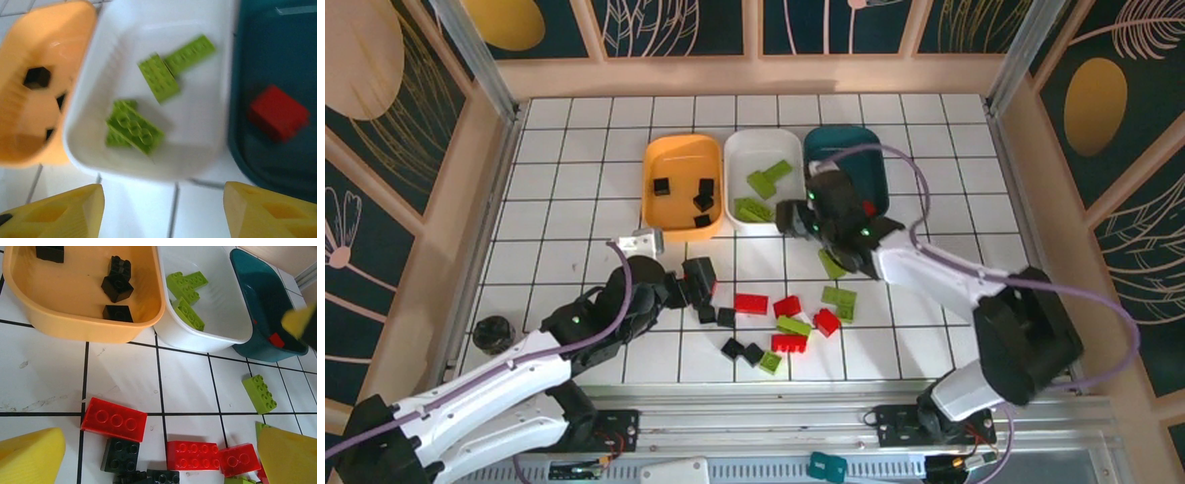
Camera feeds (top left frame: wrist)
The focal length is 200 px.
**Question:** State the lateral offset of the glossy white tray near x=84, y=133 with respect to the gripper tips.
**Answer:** Roughly 3 in to the left.

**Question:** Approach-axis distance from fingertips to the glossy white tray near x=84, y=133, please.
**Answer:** Roughly 5 in ahead of the tips.

